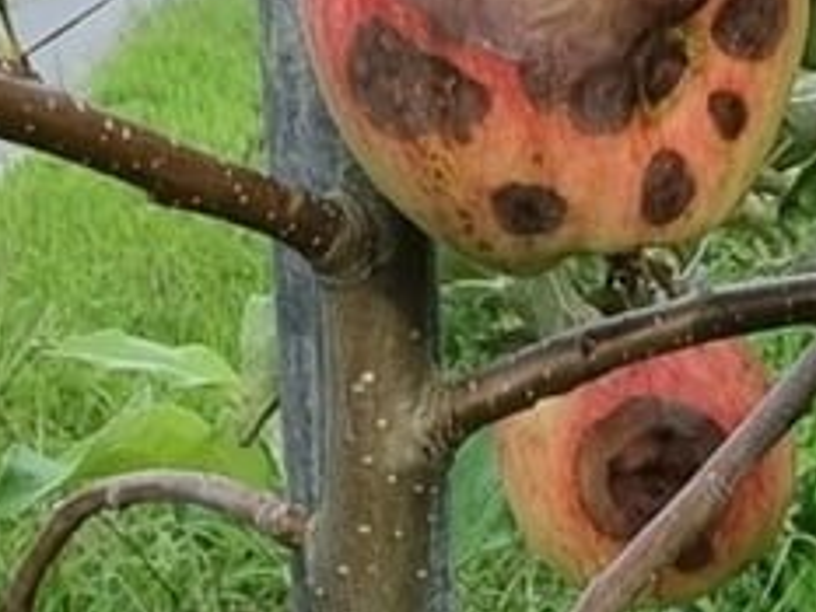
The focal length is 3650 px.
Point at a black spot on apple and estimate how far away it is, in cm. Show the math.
Position in the image: (642, 466)
Edges: (618, 540), (663, 400)
Size in pixels = √((663 - 618)² + (540 - 400)²) = 147 px
True size ≈ 3.1 cm
Distance = focal length × true size / size in pixels = 3650 × 3.1 / 147 = 77.0 cm
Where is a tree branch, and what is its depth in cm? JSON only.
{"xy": [660, 337], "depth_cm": 55.0}
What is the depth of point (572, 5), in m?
0.517
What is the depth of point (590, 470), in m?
0.768
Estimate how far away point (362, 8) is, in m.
0.524
